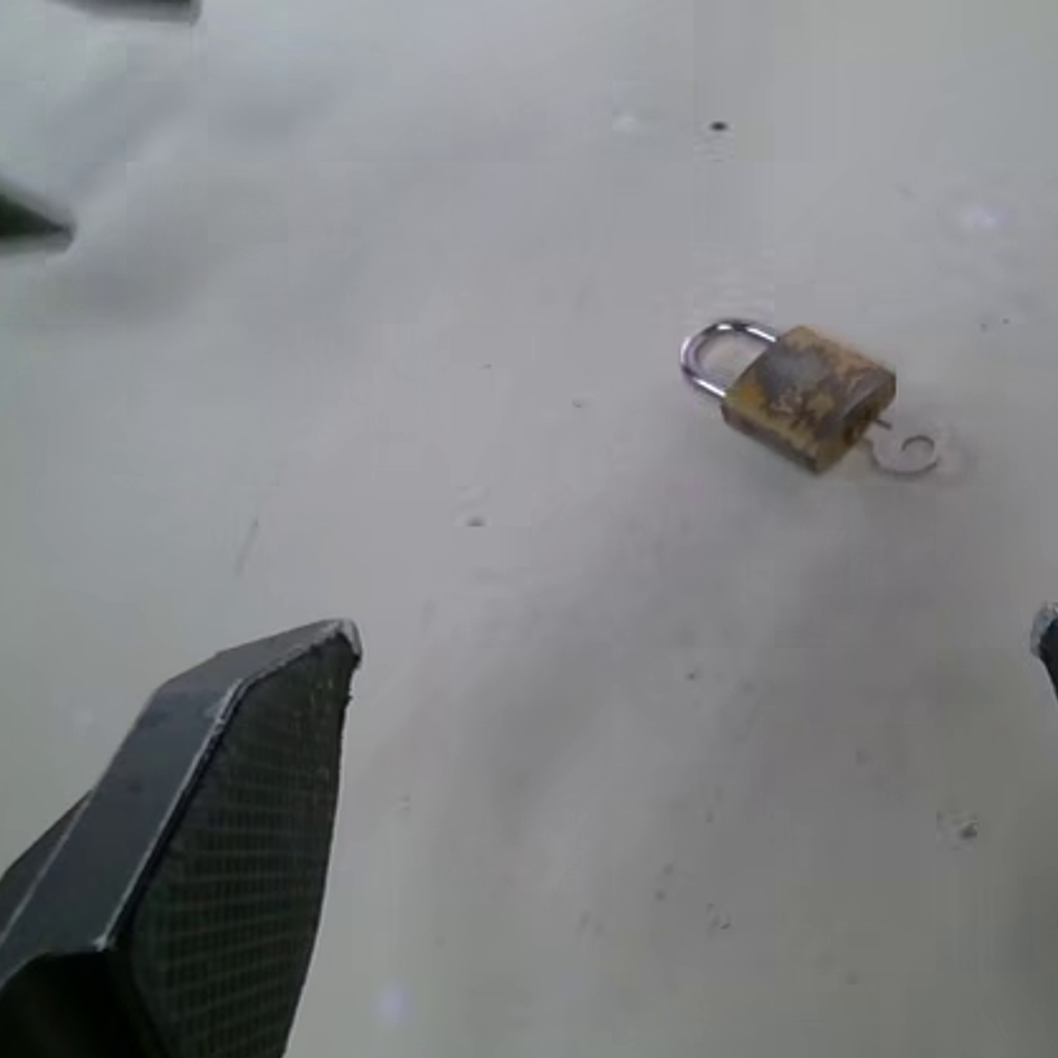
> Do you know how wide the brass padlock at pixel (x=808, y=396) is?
around 0.8 inches
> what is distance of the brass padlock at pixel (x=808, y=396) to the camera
around 6.1 inches
